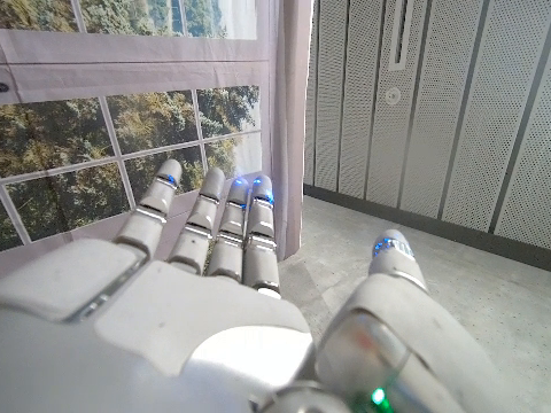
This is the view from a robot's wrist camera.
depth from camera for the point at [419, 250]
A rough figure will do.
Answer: Roughly 113 cm.
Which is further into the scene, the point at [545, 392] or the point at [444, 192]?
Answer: The point at [444, 192].
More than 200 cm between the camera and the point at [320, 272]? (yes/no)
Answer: No.
